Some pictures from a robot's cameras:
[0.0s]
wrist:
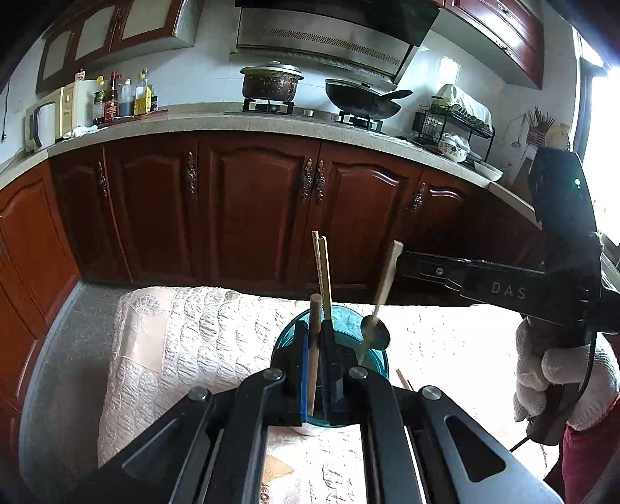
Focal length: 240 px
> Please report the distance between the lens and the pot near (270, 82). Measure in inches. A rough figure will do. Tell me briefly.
It's roughly 26 inches from the lens.
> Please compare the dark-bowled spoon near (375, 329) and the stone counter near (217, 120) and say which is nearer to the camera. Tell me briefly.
The dark-bowled spoon is in front.
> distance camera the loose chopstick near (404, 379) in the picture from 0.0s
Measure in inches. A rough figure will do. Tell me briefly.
13 inches.
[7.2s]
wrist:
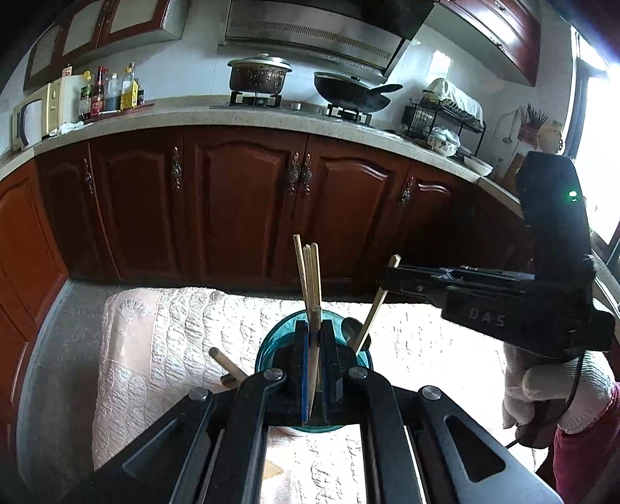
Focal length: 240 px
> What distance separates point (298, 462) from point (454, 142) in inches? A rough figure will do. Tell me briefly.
It's about 58 inches.
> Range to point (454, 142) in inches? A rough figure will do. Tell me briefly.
The camera is 40 inches from point (454, 142).
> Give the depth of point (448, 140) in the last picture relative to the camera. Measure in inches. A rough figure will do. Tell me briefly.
Estimated at 39 inches.
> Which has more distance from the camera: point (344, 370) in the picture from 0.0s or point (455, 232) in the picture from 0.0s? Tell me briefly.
Point (455, 232) in the picture from 0.0s, by depth.
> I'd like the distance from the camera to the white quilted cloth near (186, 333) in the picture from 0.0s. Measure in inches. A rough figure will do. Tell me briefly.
I'd estimate 12 inches.
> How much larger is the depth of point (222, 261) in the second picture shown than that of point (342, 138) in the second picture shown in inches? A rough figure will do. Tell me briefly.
By about 10 inches.
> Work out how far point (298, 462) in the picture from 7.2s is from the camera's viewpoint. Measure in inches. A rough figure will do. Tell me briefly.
I'd estimate 9 inches.
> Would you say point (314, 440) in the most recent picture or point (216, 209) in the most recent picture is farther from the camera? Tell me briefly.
Point (216, 209) in the most recent picture.
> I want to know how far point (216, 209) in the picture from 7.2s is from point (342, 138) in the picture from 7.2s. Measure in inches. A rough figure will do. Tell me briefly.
It comes to 19 inches.
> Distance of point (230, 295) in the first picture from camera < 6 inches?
No.
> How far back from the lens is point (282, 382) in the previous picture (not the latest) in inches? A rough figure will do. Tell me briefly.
The depth is 3 inches.
